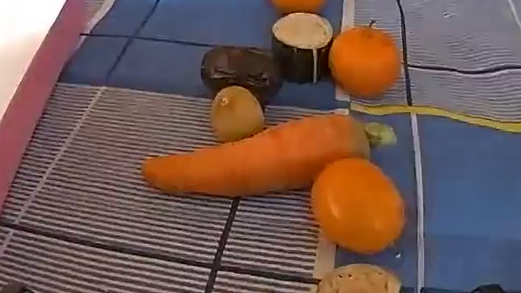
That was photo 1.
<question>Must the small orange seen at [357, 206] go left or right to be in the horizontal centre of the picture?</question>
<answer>left</answer>
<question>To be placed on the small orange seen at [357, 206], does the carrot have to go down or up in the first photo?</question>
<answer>down</answer>
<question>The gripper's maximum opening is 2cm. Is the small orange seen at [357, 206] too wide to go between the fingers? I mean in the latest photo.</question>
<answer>yes</answer>
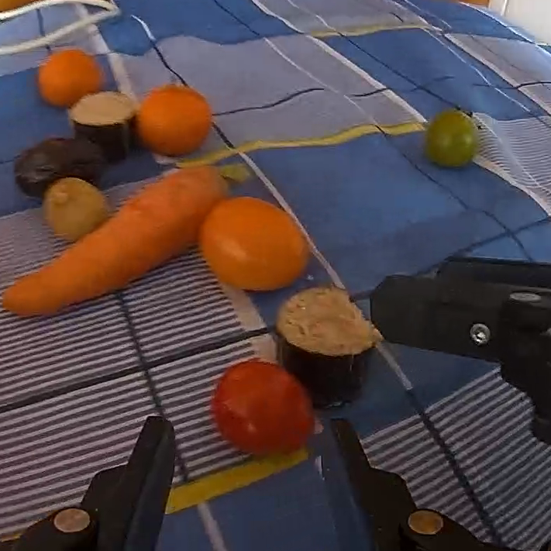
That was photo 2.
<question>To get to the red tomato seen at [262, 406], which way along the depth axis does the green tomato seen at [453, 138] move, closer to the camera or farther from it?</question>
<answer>closer</answer>
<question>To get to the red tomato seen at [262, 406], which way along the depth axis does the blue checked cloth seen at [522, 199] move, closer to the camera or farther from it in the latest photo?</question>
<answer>closer</answer>
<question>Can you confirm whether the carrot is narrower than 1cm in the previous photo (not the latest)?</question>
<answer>no</answer>
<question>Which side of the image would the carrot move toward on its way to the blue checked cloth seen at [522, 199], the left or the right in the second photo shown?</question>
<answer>right</answer>
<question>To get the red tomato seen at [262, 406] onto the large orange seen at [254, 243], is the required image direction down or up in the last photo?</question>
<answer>up</answer>
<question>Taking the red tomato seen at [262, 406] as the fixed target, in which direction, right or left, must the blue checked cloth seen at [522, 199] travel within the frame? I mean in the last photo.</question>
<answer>left</answer>
